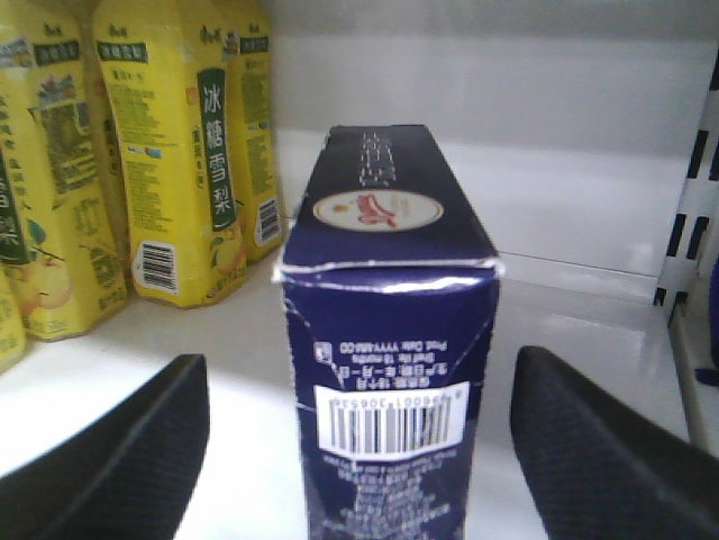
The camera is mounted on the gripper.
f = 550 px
Is the carton at pixel column 387, row 371 less than 0.17m from the camera?
(a) Yes
(b) No
Answer:
(a)
distance camera point column 631, row 70
(a) 0.310m
(b) 0.194m
(c) 0.121m
Answer:
(a)
Please report the distance between the lens and point column 513, row 458.
(a) 0.229m
(b) 0.130m
Answer:
(a)
what is distance of point column 194, row 475 to the camera
(a) 0.061m
(b) 0.023m
(c) 0.100m
(d) 0.038m
Answer:
(c)
Let me know the depth of point column 497, row 483.
(a) 0.216m
(b) 0.100m
(c) 0.147m
(d) 0.068m
Answer:
(a)
How far from the camera would you say point column 639, row 360 is?
(a) 0.076m
(b) 0.149m
(c) 0.294m
Answer:
(c)
